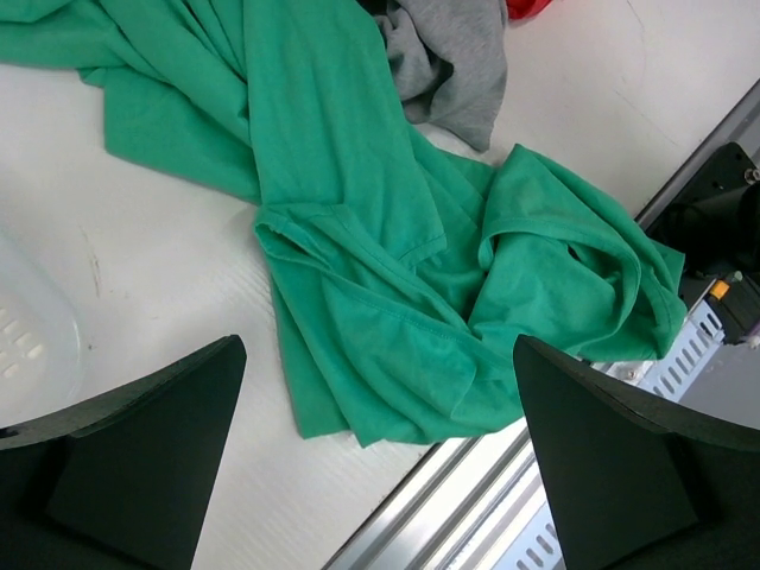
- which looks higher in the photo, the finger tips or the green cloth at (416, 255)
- The green cloth at (416, 255).
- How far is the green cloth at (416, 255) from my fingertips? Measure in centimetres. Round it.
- 15 centimetres.
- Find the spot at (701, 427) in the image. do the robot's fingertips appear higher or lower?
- Higher.
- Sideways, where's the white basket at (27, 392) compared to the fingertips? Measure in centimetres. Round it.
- 20 centimetres to the left.
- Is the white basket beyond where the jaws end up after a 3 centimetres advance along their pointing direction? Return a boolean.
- True
